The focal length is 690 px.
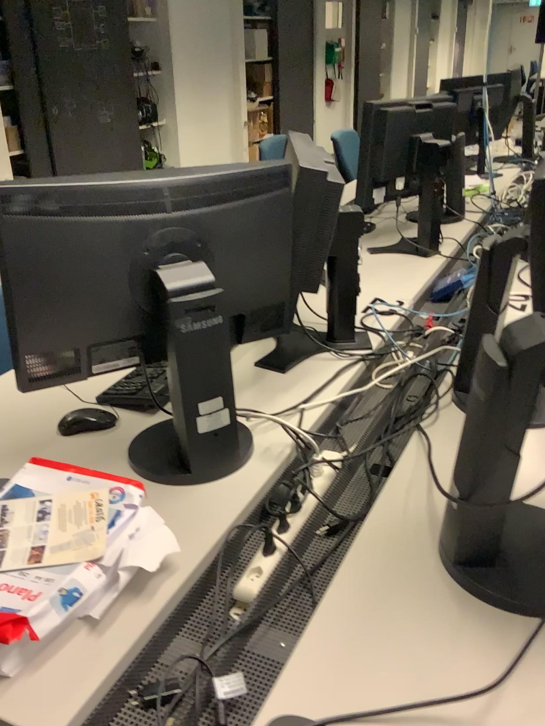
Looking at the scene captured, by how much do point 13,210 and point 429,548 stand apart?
832 millimetres

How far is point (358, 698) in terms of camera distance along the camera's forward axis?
833 millimetres

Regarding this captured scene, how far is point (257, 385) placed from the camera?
5.23 feet

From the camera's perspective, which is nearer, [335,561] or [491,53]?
[335,561]

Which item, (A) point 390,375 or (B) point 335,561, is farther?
(A) point 390,375

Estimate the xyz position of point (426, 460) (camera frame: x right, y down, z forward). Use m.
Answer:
(0.29, 0.18, 1.30)

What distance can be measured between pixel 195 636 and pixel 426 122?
1957 millimetres

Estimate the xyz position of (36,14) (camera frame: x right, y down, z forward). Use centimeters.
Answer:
(-151, -223, 438)

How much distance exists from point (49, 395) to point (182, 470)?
1.50 feet

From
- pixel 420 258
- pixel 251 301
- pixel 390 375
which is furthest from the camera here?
pixel 420 258

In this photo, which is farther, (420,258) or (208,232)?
(420,258)

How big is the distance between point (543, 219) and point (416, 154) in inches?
56.6

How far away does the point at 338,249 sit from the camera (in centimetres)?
154

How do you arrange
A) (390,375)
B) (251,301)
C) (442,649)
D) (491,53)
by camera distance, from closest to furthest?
1. (442,649)
2. (251,301)
3. (390,375)
4. (491,53)

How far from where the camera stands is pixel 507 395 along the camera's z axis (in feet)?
2.96

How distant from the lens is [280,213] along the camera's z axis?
1.31m

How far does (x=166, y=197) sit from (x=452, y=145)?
5.31 ft

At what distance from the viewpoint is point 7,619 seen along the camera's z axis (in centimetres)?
88

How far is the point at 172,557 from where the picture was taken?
3.49 ft

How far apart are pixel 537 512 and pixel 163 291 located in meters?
0.71

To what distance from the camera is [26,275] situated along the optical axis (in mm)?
1100

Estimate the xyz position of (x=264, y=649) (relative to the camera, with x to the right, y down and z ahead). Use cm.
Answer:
(-1, 41, 100)

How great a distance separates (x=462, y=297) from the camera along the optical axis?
223 cm
